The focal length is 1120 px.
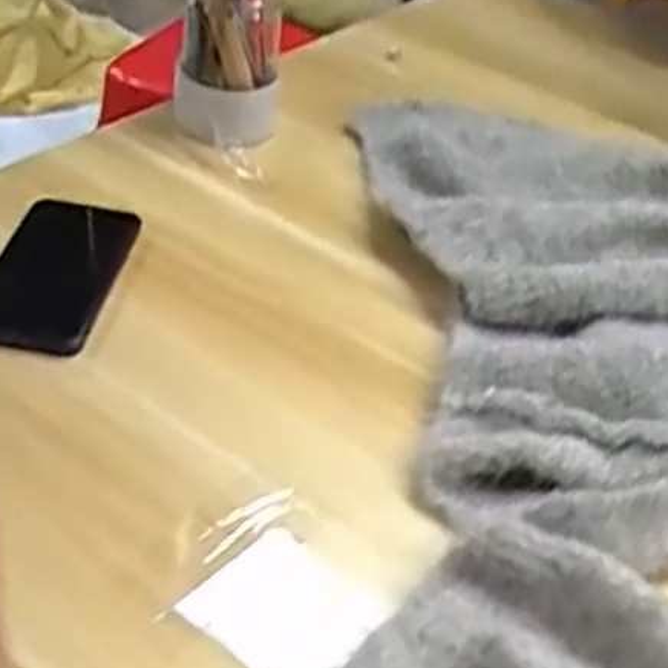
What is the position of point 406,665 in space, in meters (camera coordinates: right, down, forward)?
(0.032, 0.144, 0.479)

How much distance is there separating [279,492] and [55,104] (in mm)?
1901

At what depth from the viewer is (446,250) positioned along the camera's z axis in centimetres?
75.6

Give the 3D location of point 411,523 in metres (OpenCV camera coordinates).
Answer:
(0.043, 0.106, 0.622)

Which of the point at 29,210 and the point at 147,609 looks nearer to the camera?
the point at 147,609

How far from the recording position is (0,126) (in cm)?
230.4

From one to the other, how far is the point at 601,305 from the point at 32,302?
1.220 ft

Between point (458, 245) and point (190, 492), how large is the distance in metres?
0.28

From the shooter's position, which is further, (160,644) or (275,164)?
(275,164)

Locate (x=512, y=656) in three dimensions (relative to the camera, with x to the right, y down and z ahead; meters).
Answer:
(0.079, 0.142, 0.487)

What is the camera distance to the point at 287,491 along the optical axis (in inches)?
23.58

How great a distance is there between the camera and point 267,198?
88.8 cm

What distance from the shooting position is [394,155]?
873 millimetres

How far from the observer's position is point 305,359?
0.72m

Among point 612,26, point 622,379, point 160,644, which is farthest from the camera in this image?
point 612,26

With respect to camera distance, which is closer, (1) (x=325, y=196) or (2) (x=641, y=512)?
(2) (x=641, y=512)

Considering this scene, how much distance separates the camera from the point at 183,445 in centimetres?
62.7

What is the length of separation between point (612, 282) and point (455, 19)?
0.59 meters

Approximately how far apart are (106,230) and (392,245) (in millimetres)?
199

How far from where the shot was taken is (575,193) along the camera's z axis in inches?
32.11

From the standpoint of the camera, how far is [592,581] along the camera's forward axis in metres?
0.52

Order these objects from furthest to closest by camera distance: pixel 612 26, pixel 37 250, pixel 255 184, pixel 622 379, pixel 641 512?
pixel 612 26 → pixel 255 184 → pixel 37 250 → pixel 622 379 → pixel 641 512

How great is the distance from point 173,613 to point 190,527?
0.05 metres
